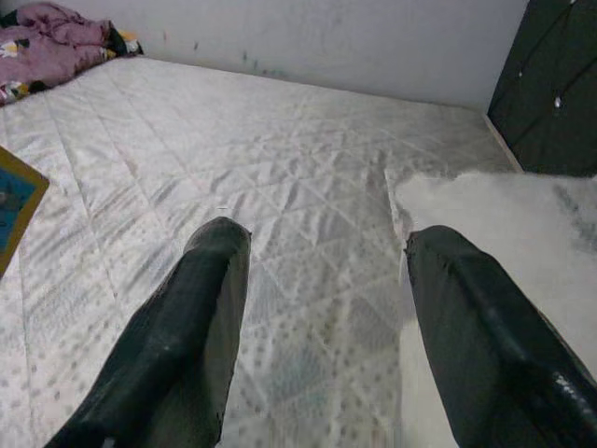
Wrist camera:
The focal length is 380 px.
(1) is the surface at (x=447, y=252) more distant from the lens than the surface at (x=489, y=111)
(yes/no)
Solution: No
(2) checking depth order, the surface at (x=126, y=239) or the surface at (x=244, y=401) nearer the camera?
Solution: The surface at (x=244, y=401)
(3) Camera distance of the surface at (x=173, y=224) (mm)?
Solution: Roughly 618 mm
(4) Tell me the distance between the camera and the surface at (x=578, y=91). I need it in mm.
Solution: Roughly 743 mm
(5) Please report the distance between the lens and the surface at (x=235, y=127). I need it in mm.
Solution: Roughly 961 mm
